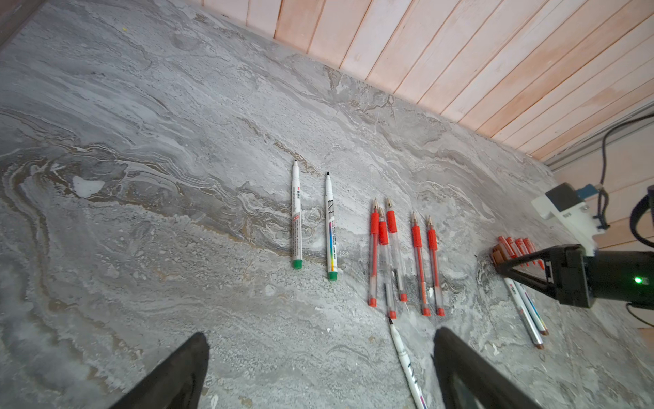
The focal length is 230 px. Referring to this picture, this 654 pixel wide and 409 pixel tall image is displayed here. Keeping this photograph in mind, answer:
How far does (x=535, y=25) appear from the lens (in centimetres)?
43.0

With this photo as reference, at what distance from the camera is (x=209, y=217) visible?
0.753ft

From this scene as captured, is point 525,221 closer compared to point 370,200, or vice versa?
point 370,200

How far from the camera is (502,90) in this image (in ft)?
1.758

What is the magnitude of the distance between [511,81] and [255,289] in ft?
2.213

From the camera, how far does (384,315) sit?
26.6 centimetres

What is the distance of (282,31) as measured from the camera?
0.419 metres

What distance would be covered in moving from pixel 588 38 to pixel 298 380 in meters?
0.753

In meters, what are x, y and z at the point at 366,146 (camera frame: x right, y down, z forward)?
(0.075, -0.099, 0.376)

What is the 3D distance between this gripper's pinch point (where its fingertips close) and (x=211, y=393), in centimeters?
14.3

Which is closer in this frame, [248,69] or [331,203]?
[331,203]

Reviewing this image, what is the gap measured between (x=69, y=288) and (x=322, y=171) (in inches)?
10.24

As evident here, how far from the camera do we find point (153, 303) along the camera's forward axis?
0.185 m

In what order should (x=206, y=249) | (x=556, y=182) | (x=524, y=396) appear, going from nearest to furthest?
(x=524, y=396) → (x=206, y=249) → (x=556, y=182)

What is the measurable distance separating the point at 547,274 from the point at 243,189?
0.423m

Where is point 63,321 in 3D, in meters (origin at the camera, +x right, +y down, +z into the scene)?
(-0.180, 0.073, 0.160)

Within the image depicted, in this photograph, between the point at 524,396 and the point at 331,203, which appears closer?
the point at 524,396

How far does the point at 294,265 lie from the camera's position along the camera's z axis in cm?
24.0

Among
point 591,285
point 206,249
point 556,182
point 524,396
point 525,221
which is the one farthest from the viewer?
point 556,182

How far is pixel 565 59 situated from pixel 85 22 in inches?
32.24

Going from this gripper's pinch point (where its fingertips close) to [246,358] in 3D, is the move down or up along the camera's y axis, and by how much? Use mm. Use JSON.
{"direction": "down", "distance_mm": 66}

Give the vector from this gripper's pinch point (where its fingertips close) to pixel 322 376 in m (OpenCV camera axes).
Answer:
(0.003, 0.093, 0.119)

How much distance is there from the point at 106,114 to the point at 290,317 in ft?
0.863

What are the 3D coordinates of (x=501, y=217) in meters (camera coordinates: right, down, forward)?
(0.365, 0.013, 0.462)

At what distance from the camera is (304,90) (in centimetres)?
36.9

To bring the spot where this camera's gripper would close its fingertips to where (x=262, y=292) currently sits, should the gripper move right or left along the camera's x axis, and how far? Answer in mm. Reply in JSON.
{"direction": "left", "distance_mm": 55}

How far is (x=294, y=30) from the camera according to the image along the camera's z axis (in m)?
0.418
